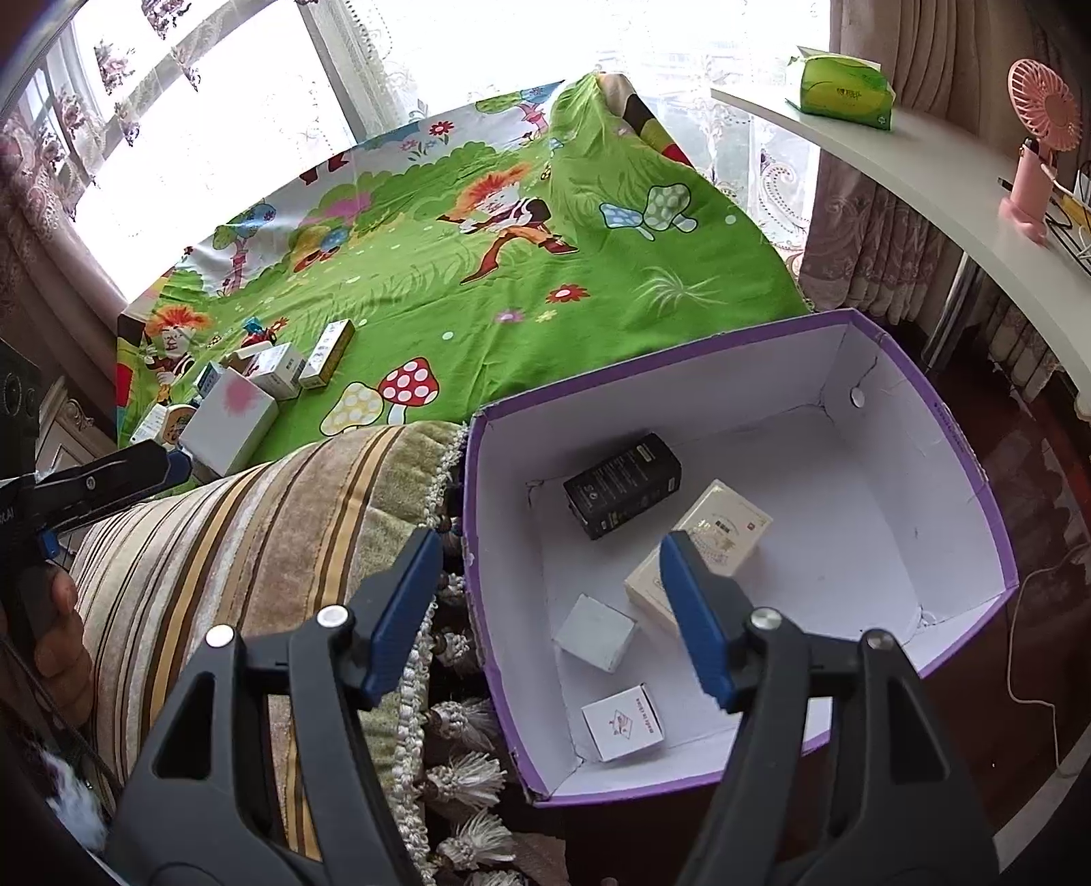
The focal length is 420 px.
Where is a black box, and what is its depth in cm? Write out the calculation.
Position in the image: (622, 484)
Opposite edges: (575, 515), (673, 454)
Apparent size = sqrt((673 - 575)**2 + (515 - 454)**2) = 115 px
Physical size ~ 8.6 cm
Distance from the camera = focal length * physical size / apparent size = 420 * 8.6 / 115 = 31.4 cm
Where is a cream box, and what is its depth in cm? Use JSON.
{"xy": [716, 539], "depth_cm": 24.6}
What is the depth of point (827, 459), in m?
0.303
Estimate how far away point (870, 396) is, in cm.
26.4
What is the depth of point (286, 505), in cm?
17.6
